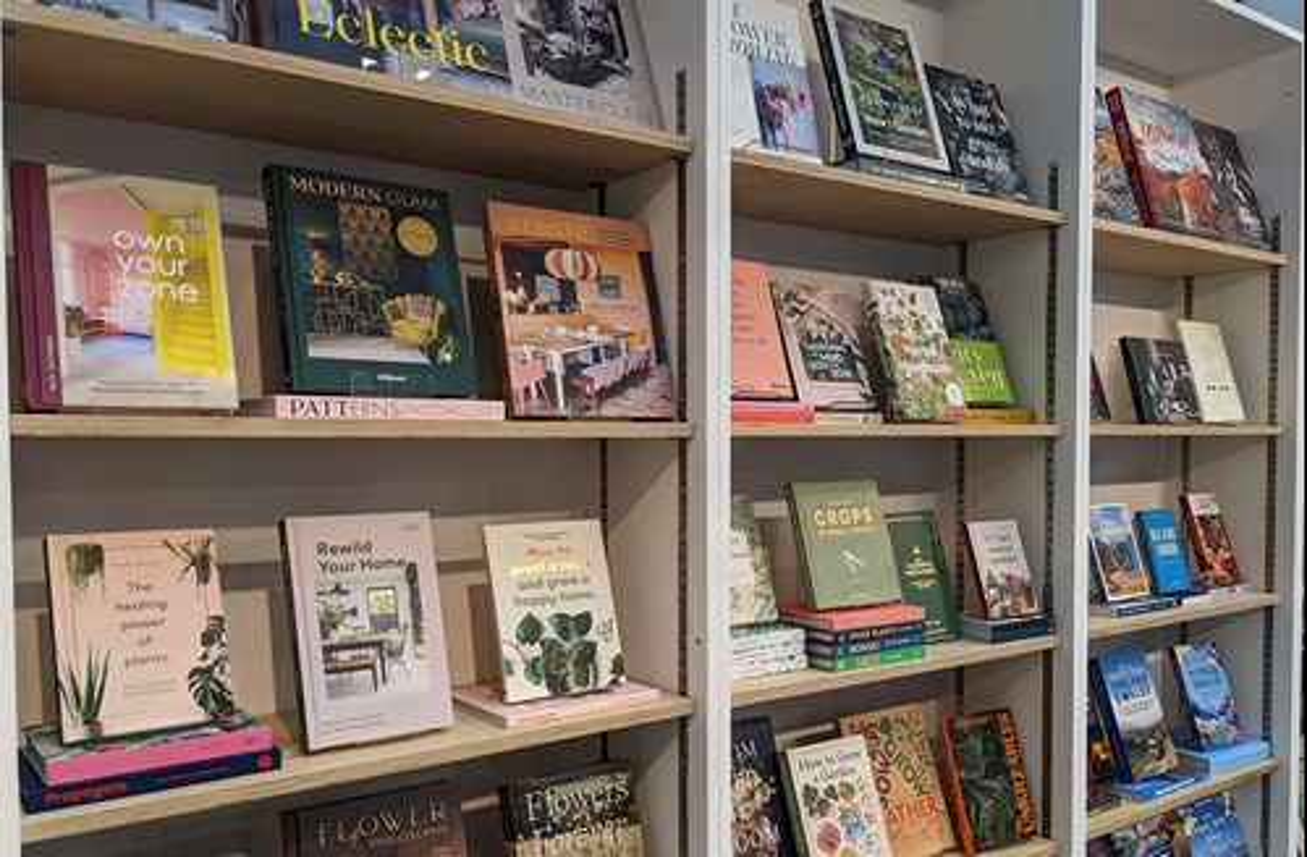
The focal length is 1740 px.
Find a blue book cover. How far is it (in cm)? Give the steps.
Pixel: (1164, 551)
Endpoints: (1151, 509), (1177, 593)
Size in the image = √((1177 − 1151)² + (593 − 509)²) = 88 px
Actual size ≈ 16.2 cm
Distance = focal length × actual size / size in the image = 1740 × 16.2 / 88 = 320.3 cm
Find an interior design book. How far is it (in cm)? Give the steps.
Pixel: (121, 292)
Endpoints: (58, 166), (176, 407)
Size in the image = √((176 − 58)² + (407 − 166)²) = 268 px
Actual size ≈ 30.7 cm
Distance = focal length × actual size / size in the image = 1740 × 30.7 / 268 = 199.3 cm
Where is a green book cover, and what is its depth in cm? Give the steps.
Pixel: (842, 543)
Endpoints: (821, 483), (865, 604)
Size in the image = √((865 − 821)² + (604 − 483)²) = 129 px
Actual size ≈ 19.3 cm
Distance = focal length × actual size / size in the image = 1740 × 19.3 / 129 = 260.3 cm
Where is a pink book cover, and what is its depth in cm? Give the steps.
Pixel: (548, 708)
Endpoints: (459, 703), (658, 695)
Size in the image = √((658 − 459)² + (703 − 695)²) = 199 px
Actual size ≈ 25.8 cm
Distance = focal length × actual size / size in the image = 1740 × 25.8 / 199 = 225.6 cm
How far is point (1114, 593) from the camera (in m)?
3.045
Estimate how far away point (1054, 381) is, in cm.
283.1
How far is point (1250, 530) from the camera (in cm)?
336.9
